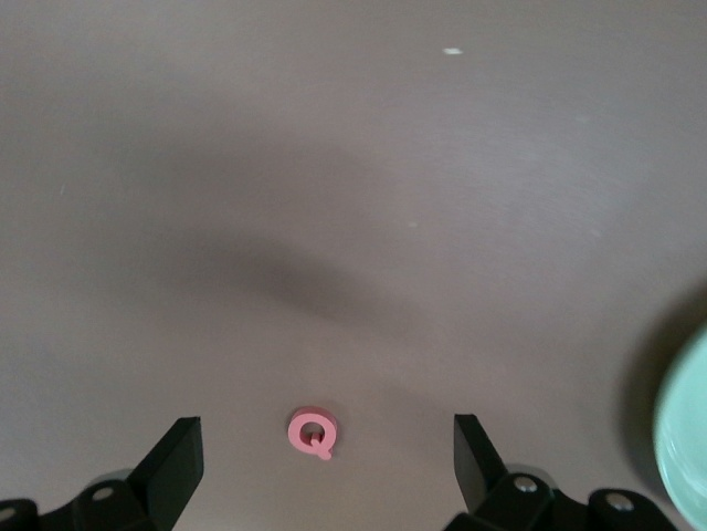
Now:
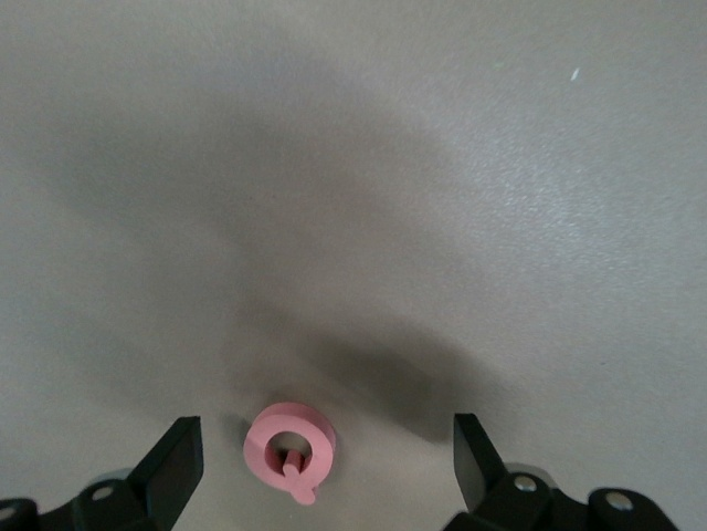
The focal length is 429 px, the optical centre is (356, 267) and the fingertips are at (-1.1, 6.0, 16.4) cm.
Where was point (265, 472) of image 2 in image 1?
[300, 445]
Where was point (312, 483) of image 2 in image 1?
[327, 448]
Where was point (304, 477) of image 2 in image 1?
[323, 445]
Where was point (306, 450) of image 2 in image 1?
[322, 430]
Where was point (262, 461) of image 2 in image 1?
[298, 439]
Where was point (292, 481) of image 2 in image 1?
[317, 448]
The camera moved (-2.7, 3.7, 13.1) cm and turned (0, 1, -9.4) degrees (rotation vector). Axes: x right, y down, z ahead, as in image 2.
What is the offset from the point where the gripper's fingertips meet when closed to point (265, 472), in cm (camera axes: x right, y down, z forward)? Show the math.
In image 1: (300, 445)
Lens distortion: small
With the camera's turn undone = (300, 445) rotated by (0, -1, 9.4) degrees = (264, 433)
Shift in y = 433 − 472 = -39 px
Pixels from centre = 433 − 267 = 166 px
Depth = (focal length × move down − pixels from centre × move ahead) / shift = (429 × 3.7 − 166 × 13.1) / (-39) = (1587.3 − 2174.6) / (-39) = -587.3 / (-39) = 15.1 cm
Right of the camera = (x − centre x) × depth / focal length = (265 − 356) × 15.1 / 429 = -3.2 cm
Down from the camera = (y − centre y) × depth / focal length = (472 − 267) × 15.1 / 429 = 7.2 cm
From the fingertips = (right, down, depth) − fingertips = (-3.2, 7.2, 15.1) − (-1.1, 6.0, 16.4) = (-2.1, 1.2, -1.3) cm
Between the fingers? maybe
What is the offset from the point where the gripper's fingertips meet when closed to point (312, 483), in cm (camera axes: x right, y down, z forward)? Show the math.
In image 1: (327, 448)
Lens distortion: small
With the camera's turn undone = (327, 448) rotated by (0, -1, 9.4) degrees = (290, 441)
Shift in y = 441 − 483 = -42 px
Pixels from centre = 441 − 267 = 174 px
Depth = (focal length × move down − pixels from centre × move ahead) / shift = (429 × 3.7 − 174 × 13.1) / (-42) = (1587.3 − 2279.4) / (-42) = -692.1 / (-42) = 16.5 cm
Right of the camera = (x − centre x) × depth / focal length = (312 − 356) × 16.5 / 429 = -1.7 cm
Down from the camera = (y − centre y) × depth / focal length = (483 − 267) × 16.5 / 429 = 8.3 cm
From the fingertips = (right, down, depth) − fingertips = (-1.7, 8.3, 16.5) − (-1.1, 6.0, 16.4) = (-0.6, 2.3, 0.1) cm
Between the fingers? no
